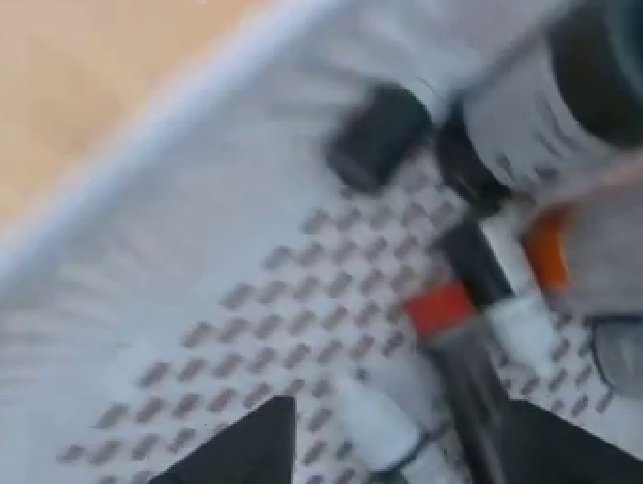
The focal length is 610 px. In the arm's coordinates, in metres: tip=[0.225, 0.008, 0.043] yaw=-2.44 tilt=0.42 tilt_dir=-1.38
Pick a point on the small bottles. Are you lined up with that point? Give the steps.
Small bottles: at (395, 467)
Spot straight below the gripper: (344, 384)
Gap right in the picture ≈ 0.012 m
Gap up in the picture ≈ -0.020 m
Picture right, in the arm's axes = (cos(yaw), sin(yaw)) = (cos(-2.44), sin(-2.44)) = (-0.764, -0.645)
Picture up, in the arm's axes = (-sin(yaw), cos(yaw)) = (0.645, -0.764)
Move = gap right × picture right + gap up × picture up = 0.012 × (-0.764, -0.645) + (-0.020) × (0.645, -0.764) = (-0.022, 0.008) m
Goal = tip + move = (0.225, 0.008) + (-0.022, 0.008) = (0.203, 0.016) m
Length of the move = √((-0.022)² + 0.008²) = 0.023 m
Lined up (within 0.02 m)? 0.023 ≥ 0.02, so no
